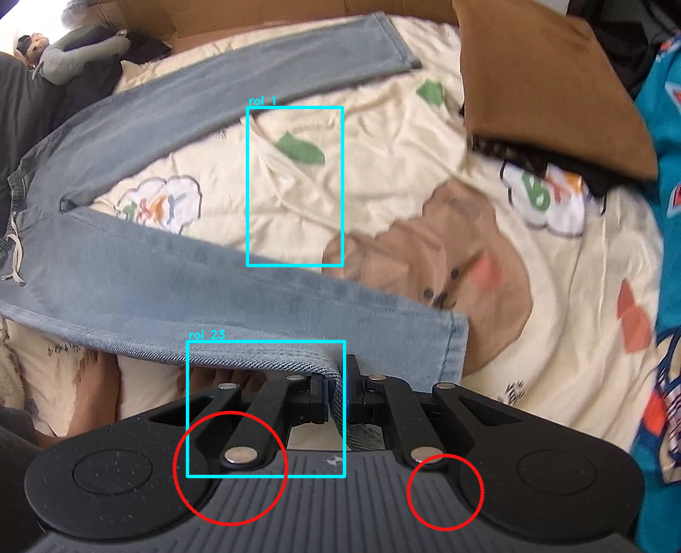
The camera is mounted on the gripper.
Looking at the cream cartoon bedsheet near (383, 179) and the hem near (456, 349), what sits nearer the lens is the hem.
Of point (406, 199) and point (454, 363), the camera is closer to point (454, 363).
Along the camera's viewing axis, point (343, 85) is 37 centimetres out.
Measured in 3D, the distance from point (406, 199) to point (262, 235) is 15 centimetres.
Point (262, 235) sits 31 centimetres from the camera.
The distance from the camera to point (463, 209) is 29 centimetres.
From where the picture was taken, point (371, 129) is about 33 centimetres away.
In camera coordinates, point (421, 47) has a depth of 37 centimetres.
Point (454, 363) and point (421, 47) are 45 centimetres apart.
